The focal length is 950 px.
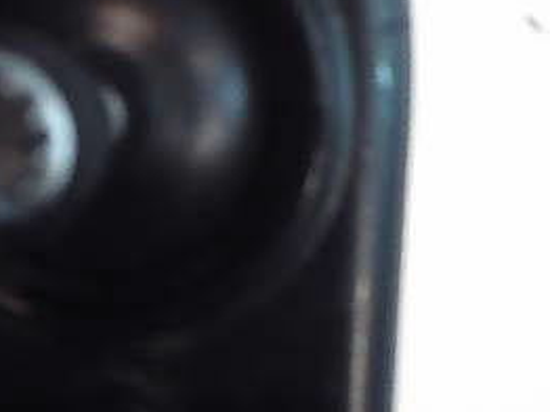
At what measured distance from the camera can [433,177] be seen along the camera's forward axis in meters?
0.102

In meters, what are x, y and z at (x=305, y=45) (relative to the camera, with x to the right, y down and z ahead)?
(0.002, -0.011, 0.066)

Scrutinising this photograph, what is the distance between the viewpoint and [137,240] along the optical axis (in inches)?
2.66

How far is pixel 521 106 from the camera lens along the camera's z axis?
100mm

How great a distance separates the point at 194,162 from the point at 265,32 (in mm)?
10

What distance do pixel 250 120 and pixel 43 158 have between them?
0.57 inches

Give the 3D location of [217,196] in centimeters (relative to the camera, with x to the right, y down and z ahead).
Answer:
(-0.4, -0.1, 6.7)

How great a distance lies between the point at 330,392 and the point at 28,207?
2.5 centimetres

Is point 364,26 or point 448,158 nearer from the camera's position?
point 364,26

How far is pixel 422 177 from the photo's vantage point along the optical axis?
0.336ft

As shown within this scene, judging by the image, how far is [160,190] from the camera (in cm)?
6.7

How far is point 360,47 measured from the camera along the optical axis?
66 millimetres

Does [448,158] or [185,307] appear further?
[448,158]

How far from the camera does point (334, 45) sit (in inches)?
2.60

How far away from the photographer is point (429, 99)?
0.329 ft

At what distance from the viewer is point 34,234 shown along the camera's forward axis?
0.066m

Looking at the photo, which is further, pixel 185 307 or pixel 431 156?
pixel 431 156

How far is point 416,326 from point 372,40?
0.048m

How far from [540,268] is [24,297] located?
59 mm

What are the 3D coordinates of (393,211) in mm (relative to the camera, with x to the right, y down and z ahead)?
(9, 0, 70)

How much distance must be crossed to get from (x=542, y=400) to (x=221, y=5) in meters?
0.065
